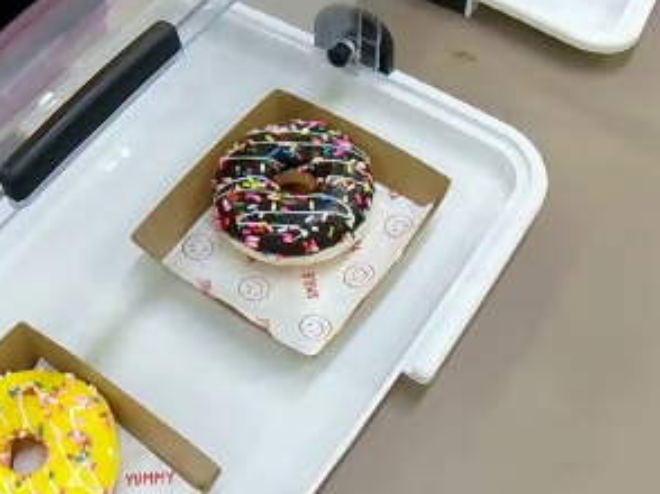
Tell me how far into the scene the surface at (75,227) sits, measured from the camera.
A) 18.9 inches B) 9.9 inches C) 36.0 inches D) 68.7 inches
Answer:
A) 18.9 inches
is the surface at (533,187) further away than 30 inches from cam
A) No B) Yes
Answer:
A) No
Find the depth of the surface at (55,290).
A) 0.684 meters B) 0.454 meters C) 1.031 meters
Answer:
B) 0.454 meters
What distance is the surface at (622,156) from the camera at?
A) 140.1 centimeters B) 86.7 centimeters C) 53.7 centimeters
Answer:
C) 53.7 centimeters
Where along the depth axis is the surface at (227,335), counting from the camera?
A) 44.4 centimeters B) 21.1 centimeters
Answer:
A) 44.4 centimeters
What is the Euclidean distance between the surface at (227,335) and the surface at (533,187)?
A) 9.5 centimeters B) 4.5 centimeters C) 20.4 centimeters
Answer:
C) 20.4 centimeters
